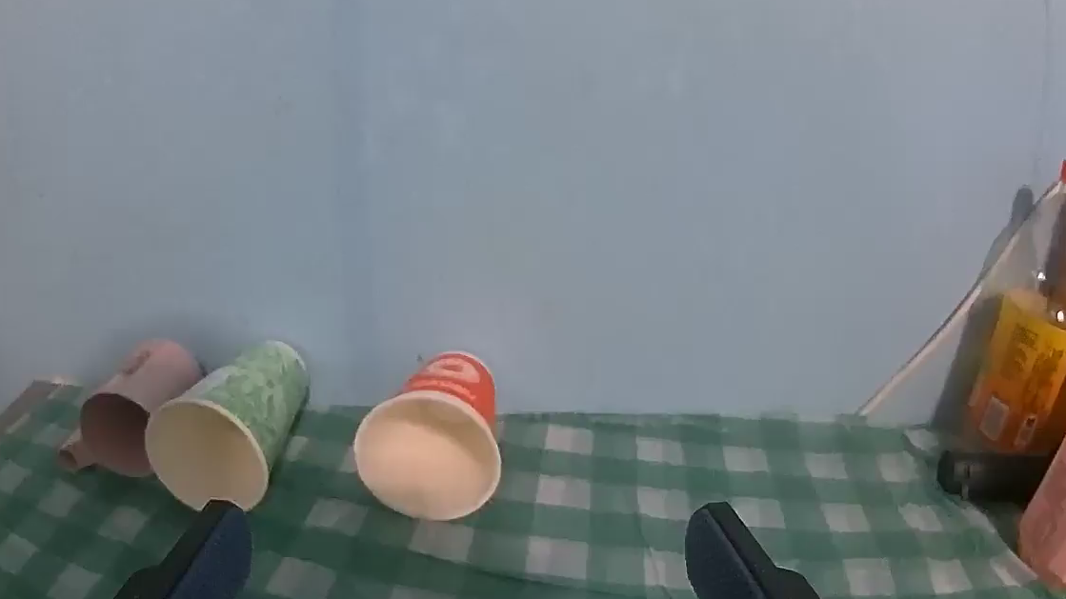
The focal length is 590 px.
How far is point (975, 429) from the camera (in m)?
0.366
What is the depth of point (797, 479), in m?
0.376
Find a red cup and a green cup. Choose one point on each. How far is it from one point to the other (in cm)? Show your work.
Red cup: pixel (433, 440), depth ≈ 34.9 cm
Green cup: pixel (229, 435), depth ≈ 33.9 cm
Gap in the image plane ≈ 12.7 cm
Depth gap = 34.9 - 33.9 = 1.0 cm
Total distance = √(gap in the image plane² + depth gap²) = √(12.7² + 1.0²) = 12.7 cm
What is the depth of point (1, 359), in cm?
48.9
